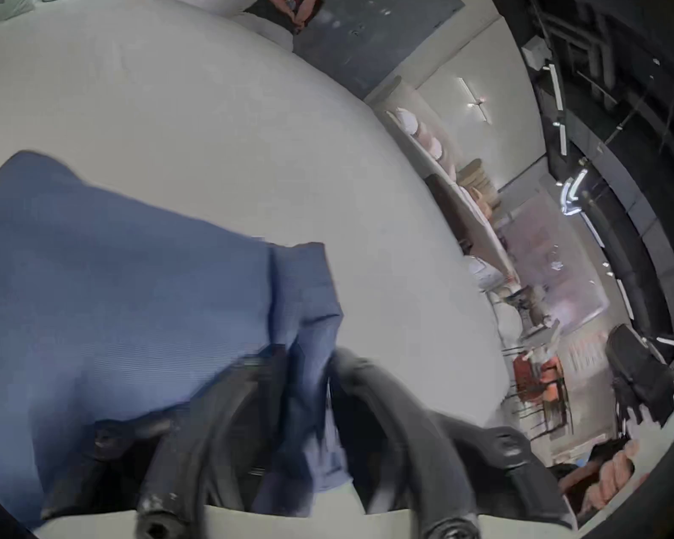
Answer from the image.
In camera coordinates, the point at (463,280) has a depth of 581mm.
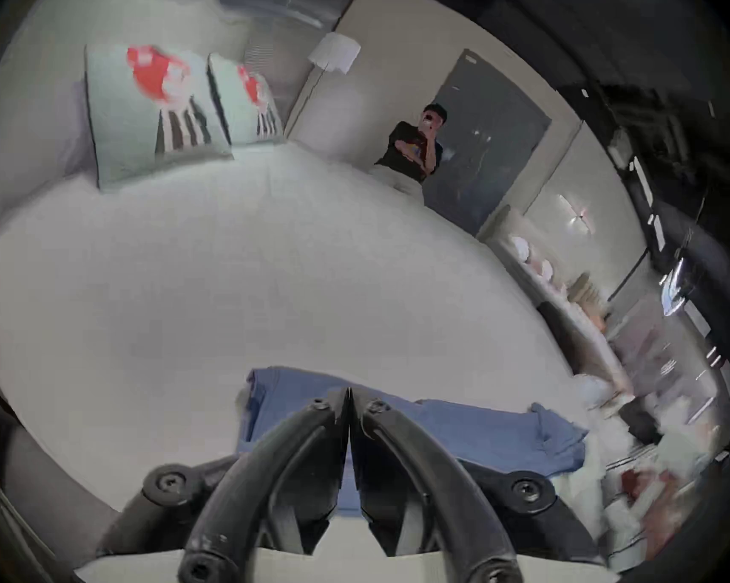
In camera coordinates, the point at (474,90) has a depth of 1986mm.
